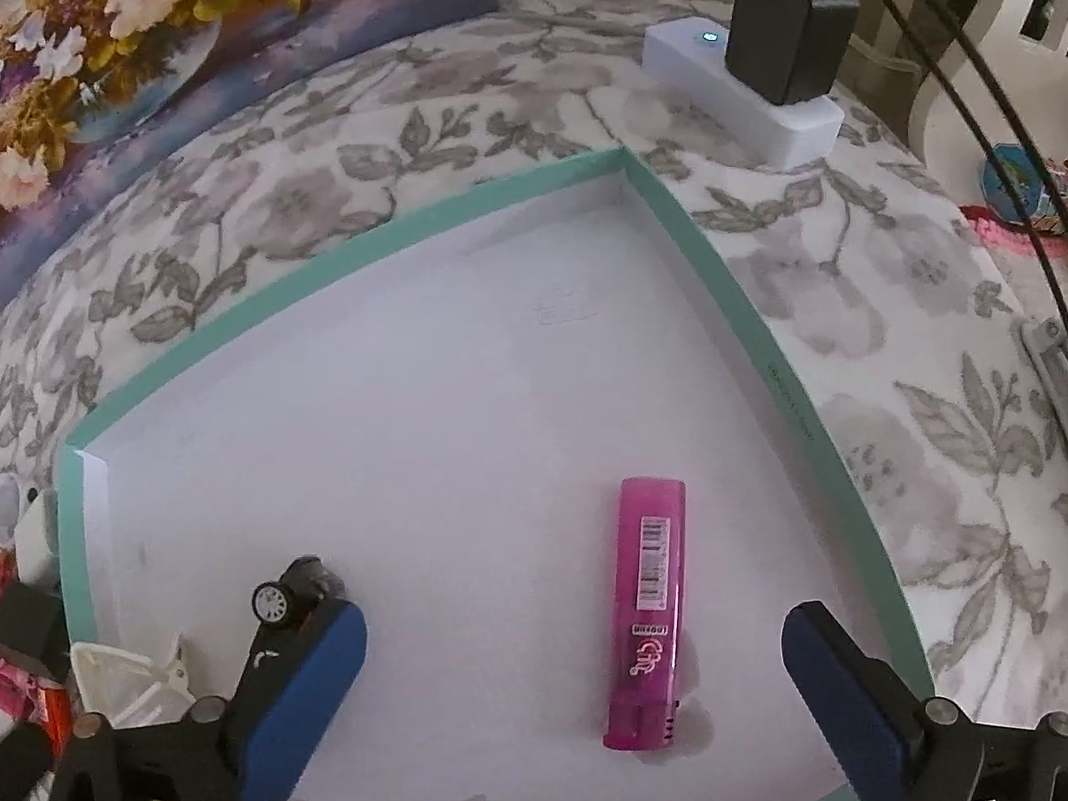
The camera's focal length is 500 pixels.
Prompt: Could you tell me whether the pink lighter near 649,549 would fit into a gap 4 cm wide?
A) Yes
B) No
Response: A) Yes

